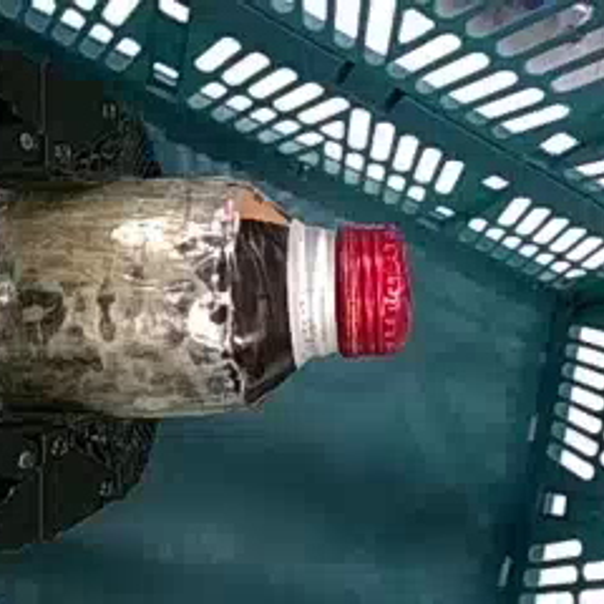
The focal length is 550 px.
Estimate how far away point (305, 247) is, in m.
0.148
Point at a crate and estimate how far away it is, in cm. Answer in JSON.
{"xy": [426, 464], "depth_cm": 33.8}
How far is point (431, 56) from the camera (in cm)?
21.2
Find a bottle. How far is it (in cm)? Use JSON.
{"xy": [124, 295], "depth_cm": 13.5}
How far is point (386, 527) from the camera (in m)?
0.322
